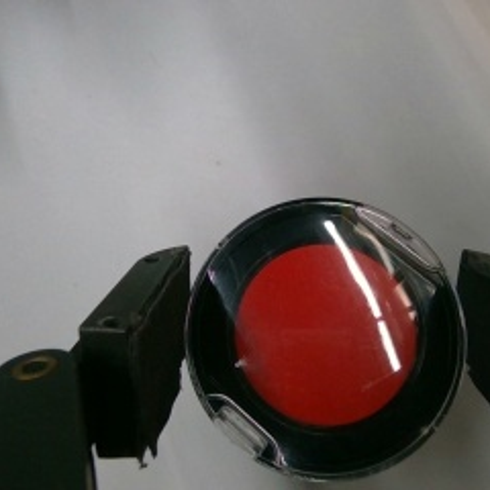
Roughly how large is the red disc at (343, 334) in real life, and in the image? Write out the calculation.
Physical size ≈ 3.2 cm
Edge pixels: (235, 334), (415, 334)
Size in the image = 415 − 235 = 180 px
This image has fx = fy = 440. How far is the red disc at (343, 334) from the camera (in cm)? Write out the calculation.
Distance from the camera = focal length × physical size / size in the image = 440 × 3.2 / 180 = 7.8 cm
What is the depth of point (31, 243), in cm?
15.5
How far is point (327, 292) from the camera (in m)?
0.082
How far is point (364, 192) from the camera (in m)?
0.159
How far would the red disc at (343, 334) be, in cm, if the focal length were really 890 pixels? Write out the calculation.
Distance from the camera = focal length × physical size / size in the image = 890 × 3.2 / 180 = 15.8 cm
